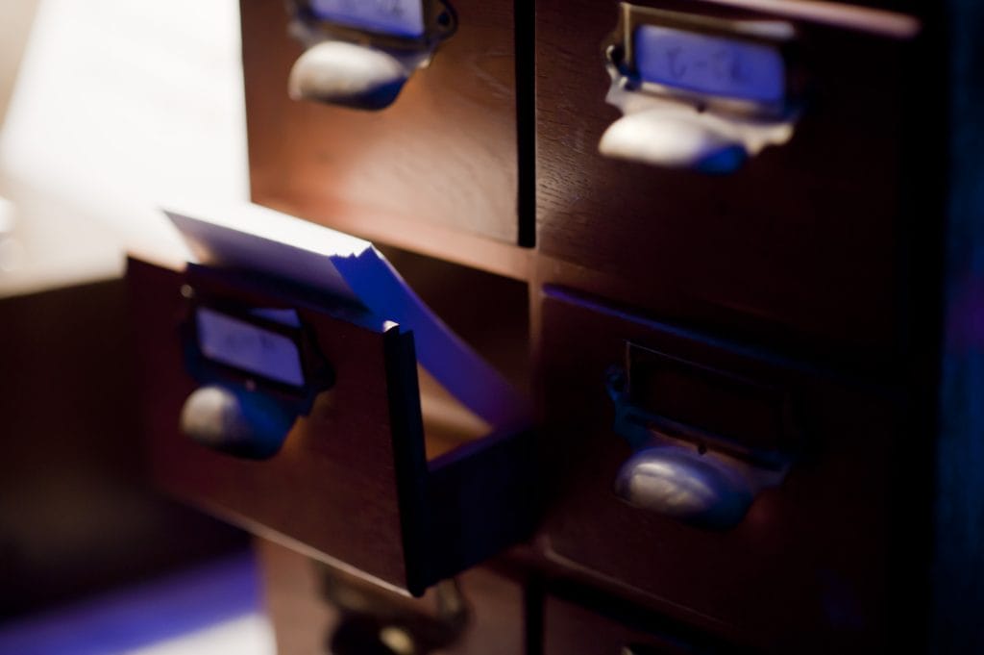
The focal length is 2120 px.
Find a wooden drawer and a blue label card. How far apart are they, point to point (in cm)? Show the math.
Wooden drawer: pixel (325, 446), depth ≈ 82.4 cm
Blue label card: pixel (710, 64), depth ≈ 74.1 cm
Difference in the image plane ≈ 19.8 cm
Depth difference = 82.4 - 74.1 = 8.3 cm
Distance = √(difference in the image plane² + depth difference²) = √(19.8² + 8.3²) = 21.5 cm
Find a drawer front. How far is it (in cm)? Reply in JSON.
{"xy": [311, 459], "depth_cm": 83.5}
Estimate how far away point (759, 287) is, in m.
0.760
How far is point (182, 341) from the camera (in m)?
0.875
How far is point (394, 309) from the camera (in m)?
0.805
